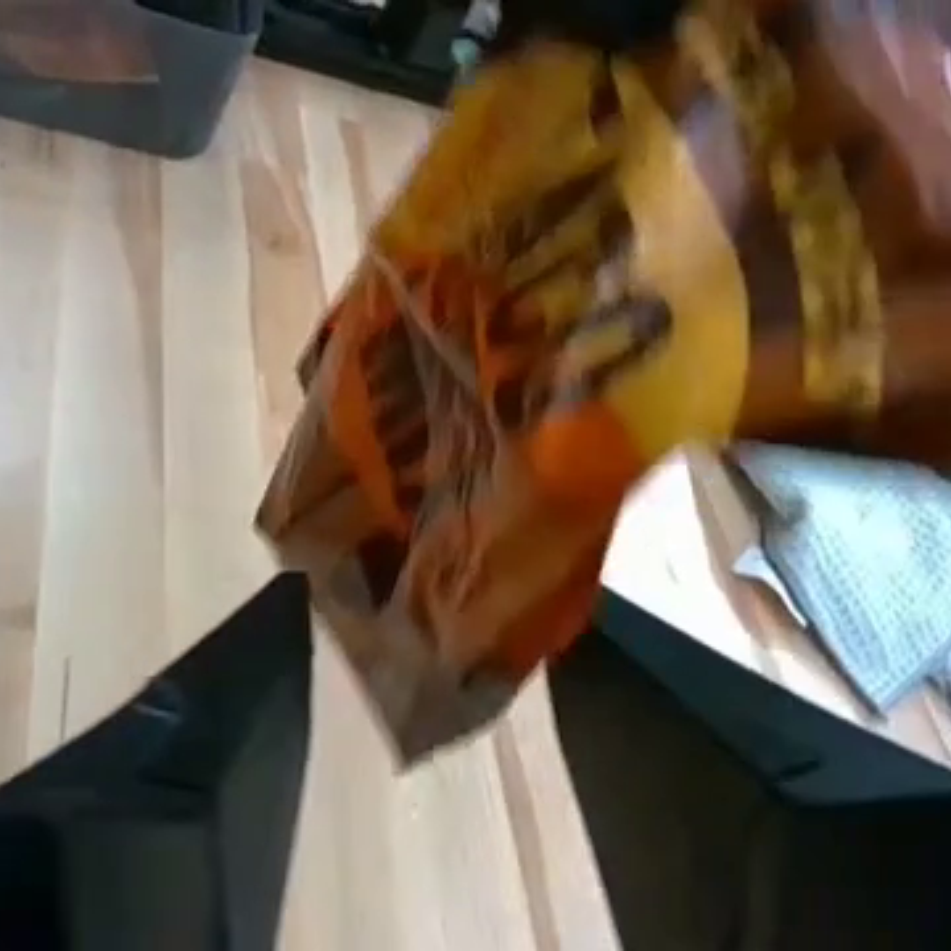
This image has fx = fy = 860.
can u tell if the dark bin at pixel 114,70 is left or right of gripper Left
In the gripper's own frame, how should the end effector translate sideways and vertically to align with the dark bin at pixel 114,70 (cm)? Left 14.1 centimeters; up 9.5 centimeters
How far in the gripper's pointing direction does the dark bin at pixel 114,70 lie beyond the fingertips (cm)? 38.1 centimeters
